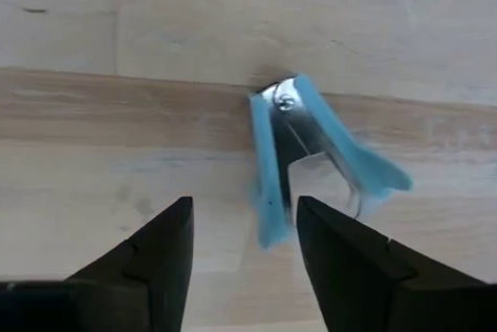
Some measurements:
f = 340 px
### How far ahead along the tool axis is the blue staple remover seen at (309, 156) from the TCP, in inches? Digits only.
0.4

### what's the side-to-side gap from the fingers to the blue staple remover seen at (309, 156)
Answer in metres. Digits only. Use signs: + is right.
+0.023

